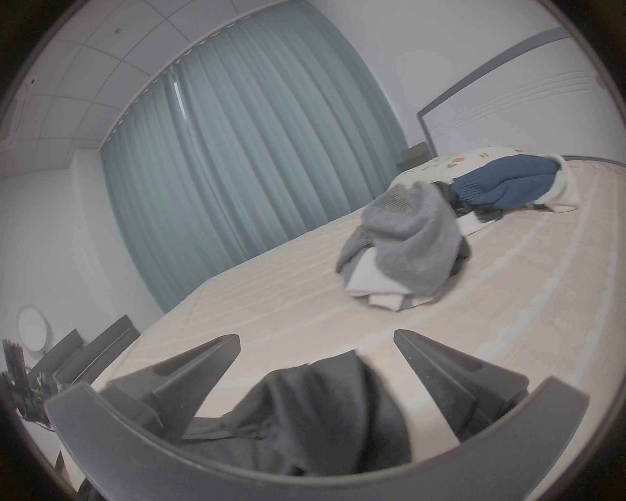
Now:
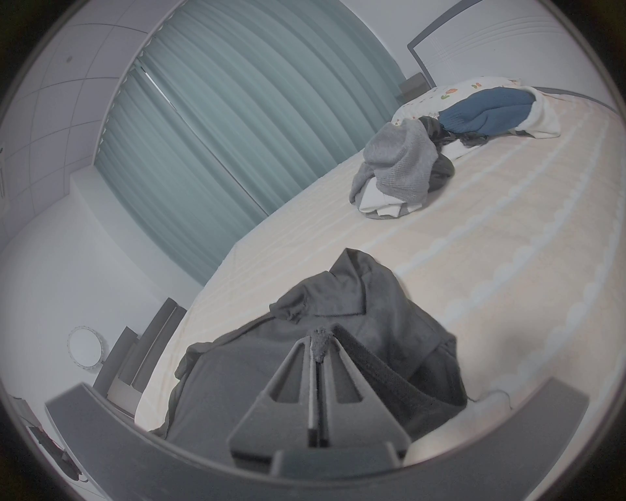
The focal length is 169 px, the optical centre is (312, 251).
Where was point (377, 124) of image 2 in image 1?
[374, 187]
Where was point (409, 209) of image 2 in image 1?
[415, 302]
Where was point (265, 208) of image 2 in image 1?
[246, 250]
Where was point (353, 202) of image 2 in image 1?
[339, 272]
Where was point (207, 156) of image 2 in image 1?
[202, 182]
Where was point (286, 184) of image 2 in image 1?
[272, 230]
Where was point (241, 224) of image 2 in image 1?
[219, 259]
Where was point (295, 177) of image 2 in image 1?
[283, 225]
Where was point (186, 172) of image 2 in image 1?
[178, 191]
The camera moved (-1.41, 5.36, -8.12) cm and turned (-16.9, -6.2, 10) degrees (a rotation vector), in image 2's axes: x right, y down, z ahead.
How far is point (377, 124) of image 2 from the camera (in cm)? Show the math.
In image 1: (374, 187)
Lens distortion: too large to triangulate
Estimated depth: about 113.3 cm
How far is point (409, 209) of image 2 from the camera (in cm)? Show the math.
In image 1: (415, 302)
Lens distortion: too large to triangulate
Estimated depth: about 24.7 cm
